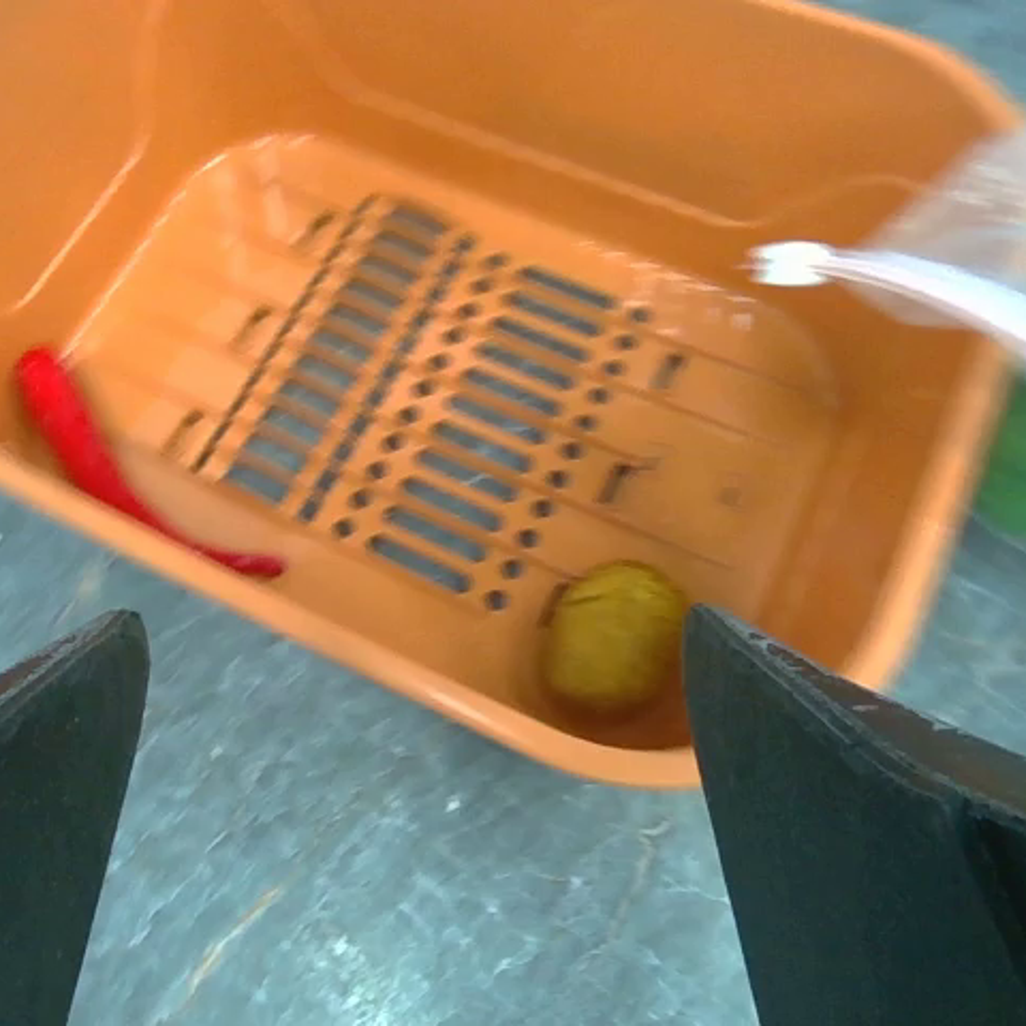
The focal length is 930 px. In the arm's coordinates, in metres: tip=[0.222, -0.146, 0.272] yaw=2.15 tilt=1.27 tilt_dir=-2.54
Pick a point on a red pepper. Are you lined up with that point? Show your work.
Red pepper: at (75, 439)
Going straight down, the gripper lands at: (464, 794)
Gap right in the image ≈ -0.167 m
Gap up in the image ≈ 0.149 m
Image right, in the arm's axes = (cos(yaw), sin(yaw)) = (cos(2.15), sin(2.15)) = (-0.547, 0.837)
Image up, in the arm's axes = (-sin(yaw), cos(yaw)) = (-0.837, -0.547)
Move = gap right * image right + gap up * image up = -0.167 * (-0.547, 0.837) + 0.149 * (-0.837, -0.547) = (-0.033, -0.221) m
Target = tip + move = (0.222, -0.146) + (-0.033, -0.221) = (0.189, -0.367) m
Length of the move = sqrt((-0.033)^2 + (-0.221)^2) = 0.223 m
Lined up (within 0.02 m)? 0.223 >= 0.02, so no
